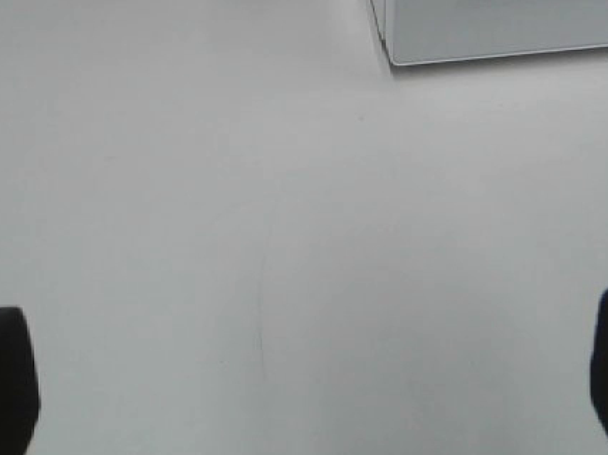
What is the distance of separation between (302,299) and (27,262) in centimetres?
17.7

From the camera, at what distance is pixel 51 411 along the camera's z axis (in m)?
0.386

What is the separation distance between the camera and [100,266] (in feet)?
1.453

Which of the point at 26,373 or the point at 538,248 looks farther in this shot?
the point at 538,248

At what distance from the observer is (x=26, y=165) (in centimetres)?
50.5

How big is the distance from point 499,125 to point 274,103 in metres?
0.166

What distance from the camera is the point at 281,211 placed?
46.0 cm

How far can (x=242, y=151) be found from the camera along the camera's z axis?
0.496 metres

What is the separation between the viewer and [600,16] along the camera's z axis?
501 mm

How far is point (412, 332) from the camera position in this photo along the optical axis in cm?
39.9

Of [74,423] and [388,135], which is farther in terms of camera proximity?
[388,135]

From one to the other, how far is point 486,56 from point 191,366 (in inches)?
12.32

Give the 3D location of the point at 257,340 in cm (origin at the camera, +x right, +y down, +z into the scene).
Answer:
(-2.6, 6.3, 40.3)

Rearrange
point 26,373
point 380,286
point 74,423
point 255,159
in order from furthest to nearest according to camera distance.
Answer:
point 255,159 → point 380,286 → point 74,423 → point 26,373

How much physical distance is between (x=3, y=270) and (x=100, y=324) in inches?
3.18

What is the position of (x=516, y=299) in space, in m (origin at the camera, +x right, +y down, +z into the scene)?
(0.121, 0.040, 0.407)

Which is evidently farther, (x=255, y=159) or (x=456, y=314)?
(x=255, y=159)

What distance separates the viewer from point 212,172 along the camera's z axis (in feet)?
1.593

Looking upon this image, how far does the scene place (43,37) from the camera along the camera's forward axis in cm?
60.1

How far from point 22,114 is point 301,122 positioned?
0.217 meters

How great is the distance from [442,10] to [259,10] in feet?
0.608

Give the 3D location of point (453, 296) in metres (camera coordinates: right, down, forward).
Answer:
(0.086, 0.039, 0.411)

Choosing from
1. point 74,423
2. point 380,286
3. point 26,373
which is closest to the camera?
point 26,373
